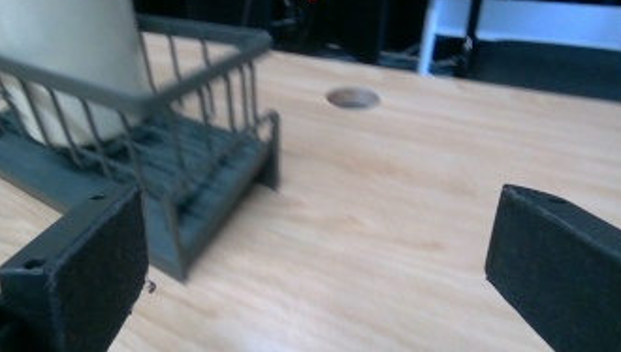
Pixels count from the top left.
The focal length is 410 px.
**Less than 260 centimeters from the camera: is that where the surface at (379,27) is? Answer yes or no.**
yes

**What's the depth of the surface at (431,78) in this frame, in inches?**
17.4 inches

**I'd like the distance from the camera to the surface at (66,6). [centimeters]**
19.1 centimeters

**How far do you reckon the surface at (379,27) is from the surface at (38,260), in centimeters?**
175.1 centimeters

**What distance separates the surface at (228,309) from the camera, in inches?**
7.8 inches

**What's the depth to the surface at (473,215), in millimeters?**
262 millimeters

